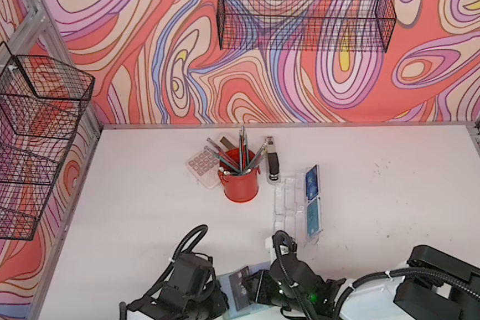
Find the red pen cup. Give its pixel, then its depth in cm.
(239, 170), 104.2 cm
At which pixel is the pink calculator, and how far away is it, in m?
(205, 164), 1.124 m
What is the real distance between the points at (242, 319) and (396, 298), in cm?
43.6
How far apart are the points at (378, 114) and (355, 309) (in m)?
0.765
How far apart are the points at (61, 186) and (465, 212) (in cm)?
106.1
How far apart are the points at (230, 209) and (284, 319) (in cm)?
36.1
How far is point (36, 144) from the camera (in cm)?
95.4
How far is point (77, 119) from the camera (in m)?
0.805
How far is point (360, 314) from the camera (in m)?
0.647
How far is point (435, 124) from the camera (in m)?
1.297
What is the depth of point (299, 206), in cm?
96.8
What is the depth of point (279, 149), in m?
1.204
